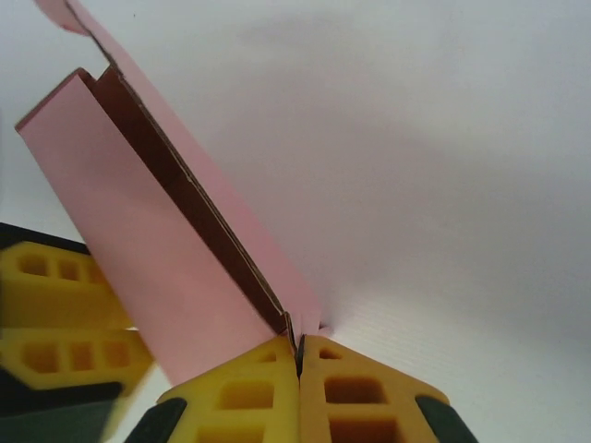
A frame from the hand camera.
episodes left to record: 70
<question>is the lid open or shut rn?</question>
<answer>The lid is partly open, with a dark gap showing along its edge.</answer>
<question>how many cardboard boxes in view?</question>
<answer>There is one cardboard box.</answer>
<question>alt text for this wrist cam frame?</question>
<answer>A pink cardboard box with its lid ajar sits on a white surface, with yellow gripper fingers at the bottom of the frame.</answer>
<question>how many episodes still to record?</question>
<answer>70 episodes</answer>
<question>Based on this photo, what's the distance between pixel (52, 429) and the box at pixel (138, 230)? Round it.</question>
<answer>6 centimeters</answer>
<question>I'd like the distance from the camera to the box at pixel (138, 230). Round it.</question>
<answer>12 centimeters</answer>
